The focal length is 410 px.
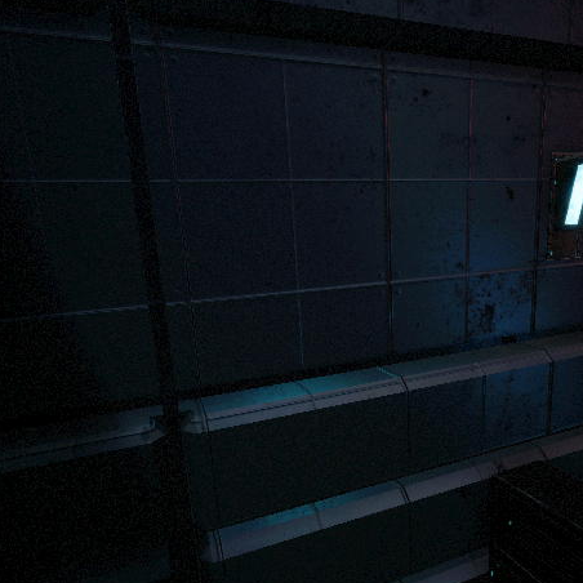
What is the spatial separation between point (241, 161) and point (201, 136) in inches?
11.0

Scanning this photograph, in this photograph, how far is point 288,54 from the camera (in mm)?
2815

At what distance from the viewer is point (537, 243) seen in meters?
3.63

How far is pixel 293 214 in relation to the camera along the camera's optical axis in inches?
114

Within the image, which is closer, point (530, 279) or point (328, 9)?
point (328, 9)

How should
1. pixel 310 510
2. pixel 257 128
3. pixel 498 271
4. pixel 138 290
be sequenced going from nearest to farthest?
pixel 138 290 < pixel 257 128 < pixel 310 510 < pixel 498 271

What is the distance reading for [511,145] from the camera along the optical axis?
345 cm

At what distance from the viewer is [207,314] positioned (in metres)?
2.75

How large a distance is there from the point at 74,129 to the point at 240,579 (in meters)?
3.05

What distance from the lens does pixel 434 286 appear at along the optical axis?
3.31 m

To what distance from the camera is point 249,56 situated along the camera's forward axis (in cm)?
274

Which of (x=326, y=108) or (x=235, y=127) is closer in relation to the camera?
(x=235, y=127)

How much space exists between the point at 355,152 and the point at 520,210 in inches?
63.5

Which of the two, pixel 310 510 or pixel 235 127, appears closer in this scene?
pixel 235 127

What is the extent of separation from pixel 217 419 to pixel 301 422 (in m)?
0.57

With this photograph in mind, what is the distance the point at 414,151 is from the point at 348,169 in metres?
0.57

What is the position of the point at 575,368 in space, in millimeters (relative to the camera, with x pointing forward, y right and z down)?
(3625, 2593, 702)

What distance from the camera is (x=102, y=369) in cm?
257

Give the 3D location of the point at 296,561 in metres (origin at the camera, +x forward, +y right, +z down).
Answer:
(2.85, 0.03, 1.99)

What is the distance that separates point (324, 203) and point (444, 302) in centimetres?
130

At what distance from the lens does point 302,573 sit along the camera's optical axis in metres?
2.88

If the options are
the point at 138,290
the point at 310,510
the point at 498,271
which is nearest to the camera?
the point at 138,290

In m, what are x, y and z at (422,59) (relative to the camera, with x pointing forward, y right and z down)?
(3.13, 0.95, -1.65)
